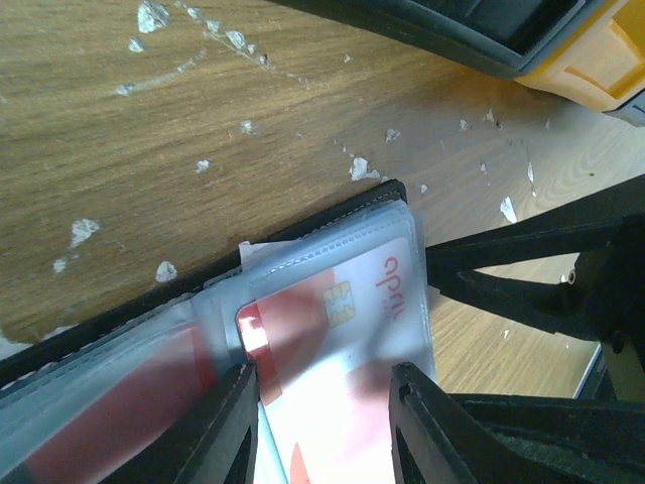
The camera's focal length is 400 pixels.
Operator: Which is nearer to the camera, would you say: point (595, 88) or point (504, 384)?
Robot: point (595, 88)
Operator: is point (336, 202) more distant from the lens than point (485, 413)
Return a boolean.
Robot: true
Operator: camera to point (94, 132) distance pls
(Unit: inches) Digits only.
Robot: 2.9
Operator: which one is more distant point (561, 324) or point (218, 222)
Robot: point (561, 324)
Operator: What's the straight distance from point (218, 222) over to point (485, 413)? (Unit: inches) Digits only.
Robot: 3.0
Operator: how far apart point (595, 88) and point (336, 202)
(Unit: inches) Digits only.
Robot: 5.5
